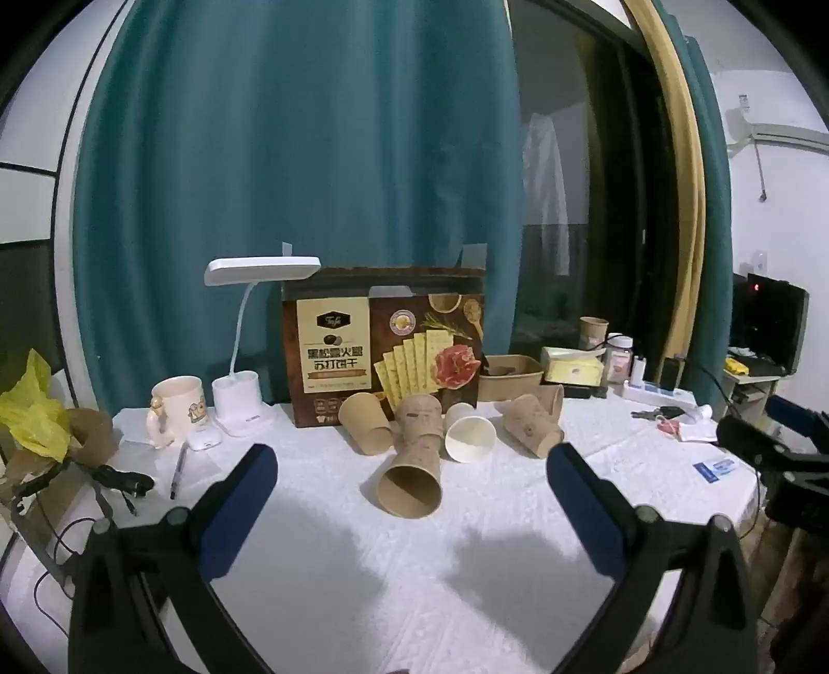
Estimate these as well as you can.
The white cup at (470, 434) — depth? Reply in plain English. Somewhere near 0.433 m.
Check whether the width of the brown paper cup at (361, 415) is under 0.1 m. yes
How do the white desk lamp and the mug at (176, 403) compare, which is closer to the camera? Reply in plain English. Closer: the mug
